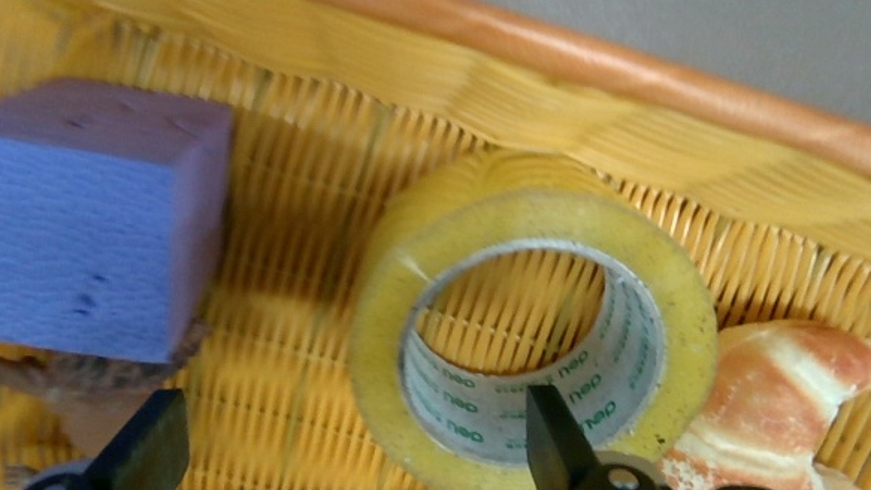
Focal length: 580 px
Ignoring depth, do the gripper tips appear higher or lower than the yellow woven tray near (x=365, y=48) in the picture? Lower
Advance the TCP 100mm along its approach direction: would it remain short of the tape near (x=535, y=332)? No
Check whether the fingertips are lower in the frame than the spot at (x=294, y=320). Yes
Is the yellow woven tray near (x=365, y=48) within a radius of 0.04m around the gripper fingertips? No
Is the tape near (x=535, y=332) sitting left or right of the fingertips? right
